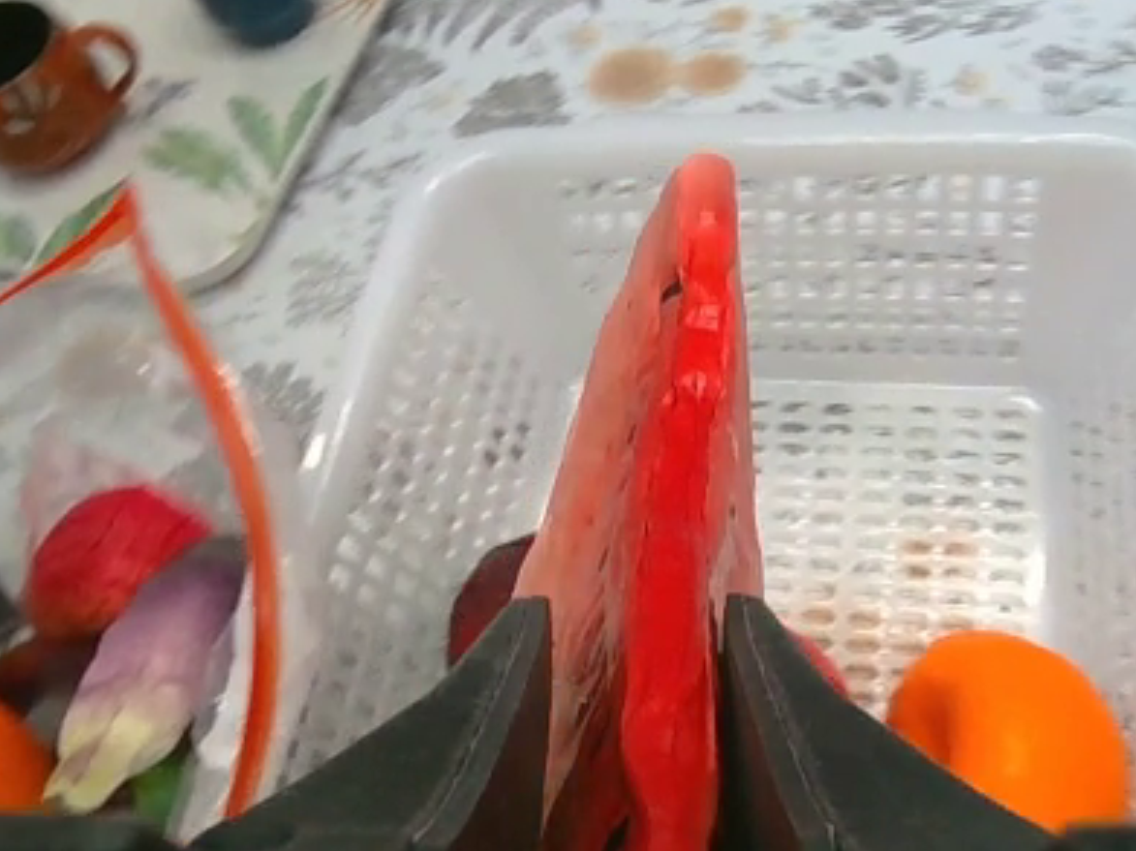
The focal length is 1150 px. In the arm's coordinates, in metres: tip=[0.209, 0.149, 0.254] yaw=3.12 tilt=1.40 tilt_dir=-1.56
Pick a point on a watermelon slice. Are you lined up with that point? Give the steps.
Watermelon slice: pixel (643, 541)
Where the gripper would land if it went straight down: (638, 627)
Offset right in the picture ≈ 0.005 m
Offset up in the picture ≈ 0.001 m
Picture right, in the arm's axes = (cos(yaw), sin(yaw)) = (cos(3.12), sin(3.12)) = (-1.000, 0.022)
Picture up, in the arm's axes = (-sin(yaw), cos(yaw)) = (-0.022, -1.000)
Move = offset right × picture right + offset up × picture up = 0.005 × (-1.000, 0.022) + 0.001 × (-0.022, -1.000) = (-0.005, -0.001) m
Goal = tip + move = (0.209, 0.149) + (-0.005, -0.001) = (0.204, 0.148) m
Distance to move = √((-0.005)² + (-0.001)²) = 0.005 m
Lined up (within 0.02 m)? 0.005 < 0.02, so yes
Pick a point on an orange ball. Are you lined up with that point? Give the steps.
Orange ball: pixel (992, 707)
Where the gripper would land if it went straight down: (638, 627)
Offset right in the picture ≈ 0.060 m
Offset up in the picture ≈ 0.040 m, ignoring height (the point only appears below the landing spot because of the viewpoint)
Picture right, in the arm's axes = (cos(yaw), sin(yaw)) = (cos(3.12), sin(3.12)) = (-1.000, 0.022)
Picture up, in the arm's axes = (-sin(yaw), cos(yaw)) = (-0.022, -1.000)
Move = offset right × picture right + offset up × picture up = 0.060 × (-1.000, 0.022) + 0.040 × (-0.022, -1.000) = (-0.061, -0.039) m
Goal = tip + move = (0.209, 0.149) + (-0.061, -0.039) = (0.148, 0.110) m
Distance to move = √((-0.061)² + (-0.039)²) = 0.072 m
Lined up (within 0.02 m)? 0.072 ≥ 0.02, so no
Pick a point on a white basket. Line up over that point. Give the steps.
White basket: pixel (1000, 393)
Where the gripper would land if it went straight down: (638, 627)
Offset right in the picture ≈ 0.088 m
Offset up in the picture ≈ 0.186 m
Picture right, in the arm's axes = (cos(yaw), sin(yaw)) = (cos(3.12), sin(3.12)) = (-1.000, 0.022)
Picture up, in the arm's axes = (-sin(yaw), cos(yaw)) = (-0.022, -1.000)
Move = offset right × picture right + offset up × picture up = 0.088 × (-1.000, 0.022) + 0.186 × (-0.022, -1.000) = (-0.092, -0.184) m
Goal = tip + move = (0.209, 0.149) + (-0.092, -0.184) = (0.117, -0.035) m
Distance to move = √((-0.092)² + (-0.184)²) = 0.206 m
Already lined up (within 0.02 m)? 0.206 ≥ 0.02, so no
